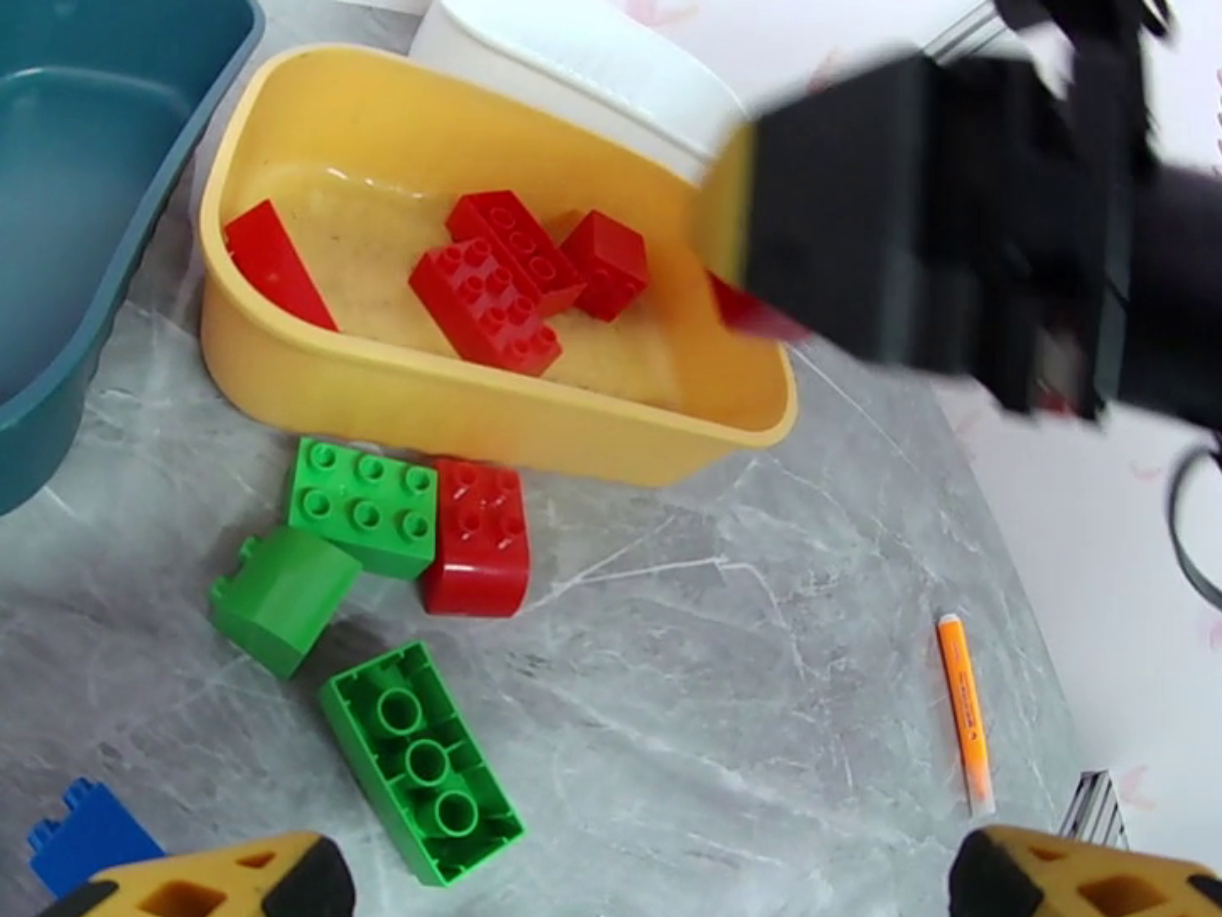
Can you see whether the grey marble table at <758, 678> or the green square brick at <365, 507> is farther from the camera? the grey marble table
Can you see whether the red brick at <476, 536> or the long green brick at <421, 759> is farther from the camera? the red brick
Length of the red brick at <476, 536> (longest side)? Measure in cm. approximately 5.0 centimeters
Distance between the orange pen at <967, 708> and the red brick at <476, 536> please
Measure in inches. approximately 13.0 inches
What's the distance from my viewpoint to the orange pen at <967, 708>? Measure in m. approximately 0.403 meters
